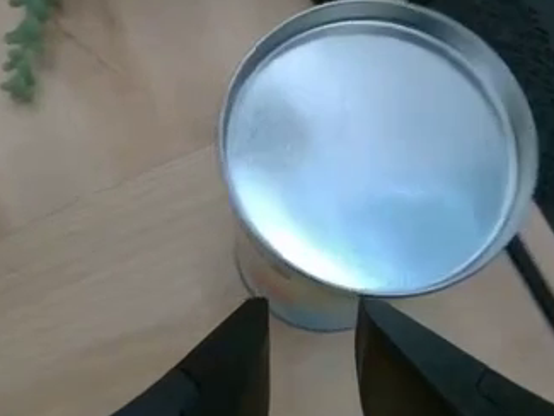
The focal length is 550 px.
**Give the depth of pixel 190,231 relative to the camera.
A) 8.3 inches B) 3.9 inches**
A) 8.3 inches

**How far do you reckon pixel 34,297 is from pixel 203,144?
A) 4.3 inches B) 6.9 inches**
A) 4.3 inches

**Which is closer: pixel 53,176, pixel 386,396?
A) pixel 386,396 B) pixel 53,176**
A) pixel 386,396

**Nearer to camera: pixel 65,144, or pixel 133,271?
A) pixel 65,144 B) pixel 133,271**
B) pixel 133,271

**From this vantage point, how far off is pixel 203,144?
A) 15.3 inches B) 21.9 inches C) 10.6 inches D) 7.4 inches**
C) 10.6 inches

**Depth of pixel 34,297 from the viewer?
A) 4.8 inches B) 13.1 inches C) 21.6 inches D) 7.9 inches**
D) 7.9 inches

